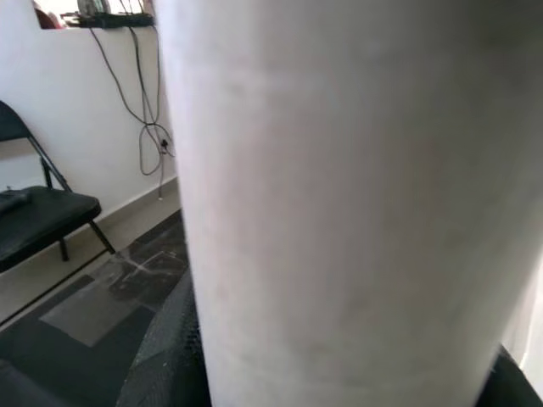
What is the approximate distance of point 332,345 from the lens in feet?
0.18

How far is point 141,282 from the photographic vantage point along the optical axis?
0.876ft

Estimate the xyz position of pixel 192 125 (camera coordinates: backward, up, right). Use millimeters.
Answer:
(-52, 11, -12)

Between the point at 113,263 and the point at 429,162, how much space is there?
0.29 metres

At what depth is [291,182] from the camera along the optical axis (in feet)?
0.15

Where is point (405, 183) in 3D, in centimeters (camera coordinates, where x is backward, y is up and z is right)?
(-4.5, 0.2, 1.8)

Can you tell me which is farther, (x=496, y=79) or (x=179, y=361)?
(x=179, y=361)

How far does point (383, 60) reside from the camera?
0.04 metres

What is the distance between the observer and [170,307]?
0.232 feet

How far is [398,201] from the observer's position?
0.05 metres

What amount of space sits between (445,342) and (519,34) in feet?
0.15

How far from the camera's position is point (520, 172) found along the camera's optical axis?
0.05m

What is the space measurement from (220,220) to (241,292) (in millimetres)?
13

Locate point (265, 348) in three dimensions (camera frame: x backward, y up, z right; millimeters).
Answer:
(-58, -25, -1)

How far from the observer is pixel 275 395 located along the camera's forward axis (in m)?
0.06

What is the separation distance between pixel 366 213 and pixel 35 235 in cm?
111.9

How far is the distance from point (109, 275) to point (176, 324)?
9.43 inches

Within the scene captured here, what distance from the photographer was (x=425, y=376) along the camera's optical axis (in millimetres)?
58

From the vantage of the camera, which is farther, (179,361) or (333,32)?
(179,361)

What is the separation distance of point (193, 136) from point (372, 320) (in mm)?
39
